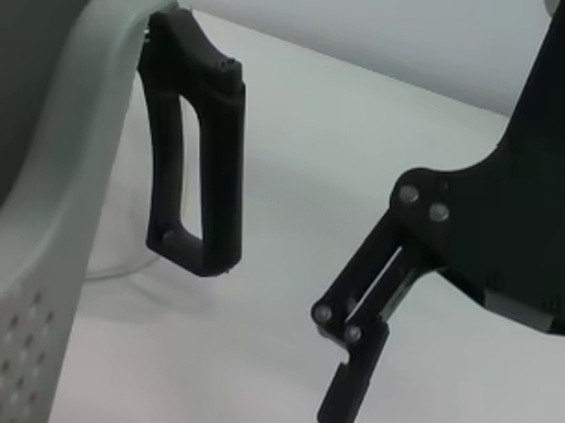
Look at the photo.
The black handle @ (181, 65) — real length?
approx. 0.11m
